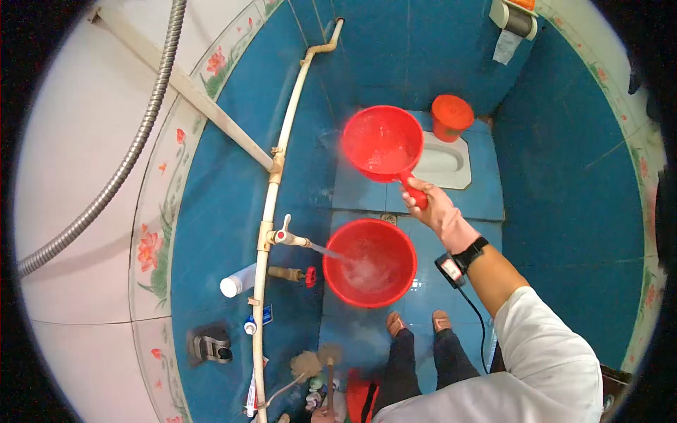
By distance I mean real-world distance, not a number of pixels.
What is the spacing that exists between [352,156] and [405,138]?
183 millimetres

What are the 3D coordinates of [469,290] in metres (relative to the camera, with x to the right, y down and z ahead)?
(0.231, 0.129, 0.334)

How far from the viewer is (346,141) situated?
0.549m

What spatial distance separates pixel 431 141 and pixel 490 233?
667 millimetres

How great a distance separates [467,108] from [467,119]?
8.7 cm

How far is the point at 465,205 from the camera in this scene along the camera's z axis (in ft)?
3.612

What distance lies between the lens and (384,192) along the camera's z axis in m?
1.196

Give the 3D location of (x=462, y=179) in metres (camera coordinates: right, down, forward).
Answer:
(0.696, -0.244, 1.114)

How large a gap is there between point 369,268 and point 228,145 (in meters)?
0.803

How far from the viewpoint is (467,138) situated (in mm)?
1127

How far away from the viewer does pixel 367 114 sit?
1.761ft

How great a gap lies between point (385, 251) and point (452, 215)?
60.8 cm

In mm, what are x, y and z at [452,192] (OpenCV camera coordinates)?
(637, -168, 1149)

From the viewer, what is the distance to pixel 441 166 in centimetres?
118.3

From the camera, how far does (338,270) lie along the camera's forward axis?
3.298ft

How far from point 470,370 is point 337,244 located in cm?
79.7

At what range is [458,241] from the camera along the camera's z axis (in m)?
0.352

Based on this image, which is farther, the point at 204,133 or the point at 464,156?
the point at 464,156

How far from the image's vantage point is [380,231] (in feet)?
2.811
